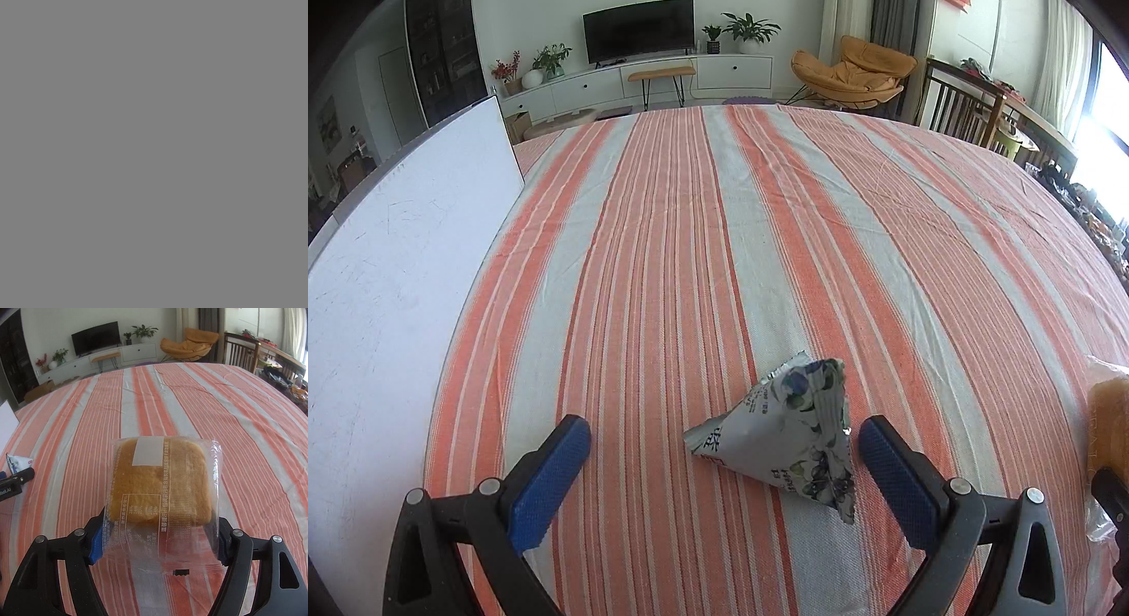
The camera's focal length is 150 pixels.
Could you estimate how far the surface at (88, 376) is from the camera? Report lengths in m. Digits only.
2.098
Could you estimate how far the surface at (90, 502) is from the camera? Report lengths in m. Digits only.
0.144
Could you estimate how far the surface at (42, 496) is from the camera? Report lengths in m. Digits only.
0.151
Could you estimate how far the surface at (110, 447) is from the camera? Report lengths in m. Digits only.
0.193
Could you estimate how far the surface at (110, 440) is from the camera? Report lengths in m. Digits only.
0.202
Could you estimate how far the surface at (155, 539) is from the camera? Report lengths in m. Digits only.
0.073
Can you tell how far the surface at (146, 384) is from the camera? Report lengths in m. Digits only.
0.326
